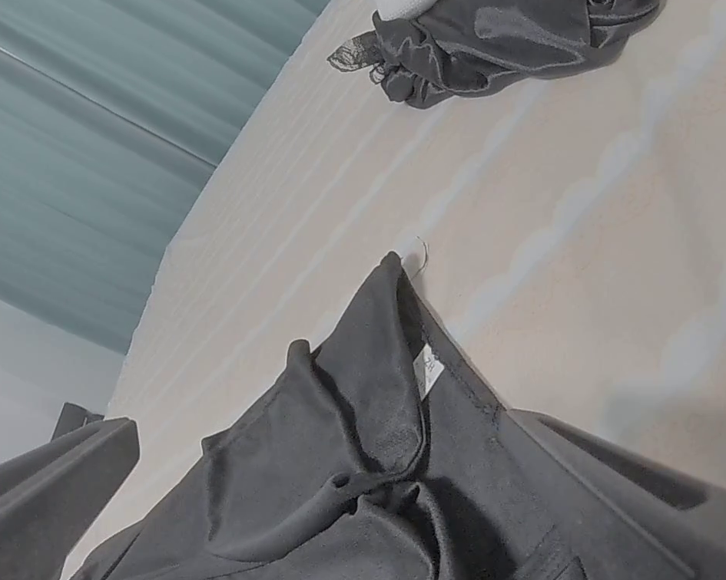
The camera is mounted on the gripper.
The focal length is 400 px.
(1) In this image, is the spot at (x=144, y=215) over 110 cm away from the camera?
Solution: yes
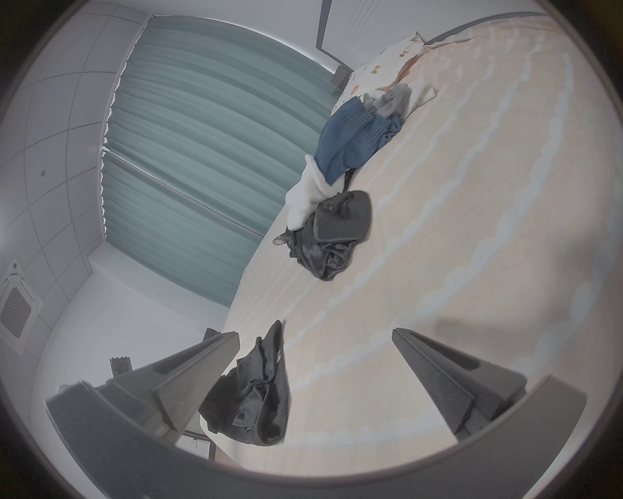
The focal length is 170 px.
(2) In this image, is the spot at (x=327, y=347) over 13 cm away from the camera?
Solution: yes
